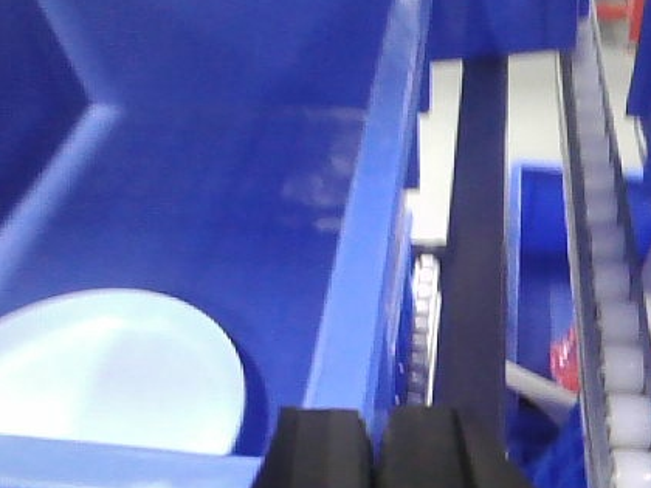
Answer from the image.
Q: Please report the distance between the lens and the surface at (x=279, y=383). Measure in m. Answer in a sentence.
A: In this image, the depth of the surface at (x=279, y=383) is roughly 0.453 m.
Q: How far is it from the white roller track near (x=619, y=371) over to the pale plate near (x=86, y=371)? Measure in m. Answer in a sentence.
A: Measured in 3D, the distance from the white roller track near (x=619, y=371) to the pale plate near (x=86, y=371) is 0.314 m.
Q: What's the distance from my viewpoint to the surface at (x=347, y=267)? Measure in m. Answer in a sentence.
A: From the viewpoint of this photo, the surface at (x=347, y=267) is 0.262 m away.
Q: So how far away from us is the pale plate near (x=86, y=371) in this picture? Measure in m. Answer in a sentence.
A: The camera sees the pale plate near (x=86, y=371) at a depth of 0.473 m.
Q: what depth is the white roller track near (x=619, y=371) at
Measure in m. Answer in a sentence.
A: The camera sees the white roller track near (x=619, y=371) at a depth of 0.428 m.
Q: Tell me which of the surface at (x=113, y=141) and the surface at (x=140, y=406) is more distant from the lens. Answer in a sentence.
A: Ranking the surface at (x=113, y=141) and the surface at (x=140, y=406) by depth, the farther comes out as the surface at (x=113, y=141).
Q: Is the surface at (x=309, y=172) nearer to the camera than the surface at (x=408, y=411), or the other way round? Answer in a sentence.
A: Of the surface at (x=408, y=411) and the surface at (x=309, y=172), nearest the camera position is the surface at (x=408, y=411).
